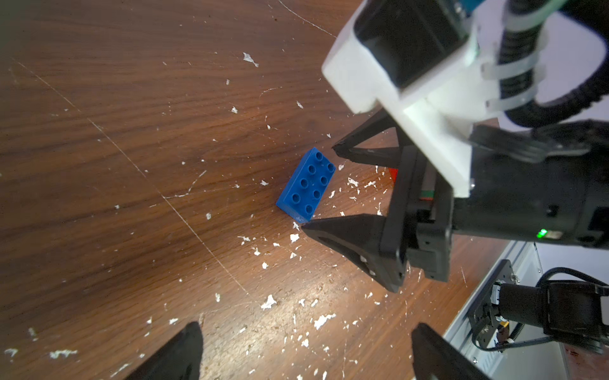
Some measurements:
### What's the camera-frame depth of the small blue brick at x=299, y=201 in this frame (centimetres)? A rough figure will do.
19 centimetres, roughly.

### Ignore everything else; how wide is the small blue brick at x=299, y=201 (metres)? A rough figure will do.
That'd be about 0.03 metres.

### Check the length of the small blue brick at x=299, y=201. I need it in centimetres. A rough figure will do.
6 centimetres end to end.

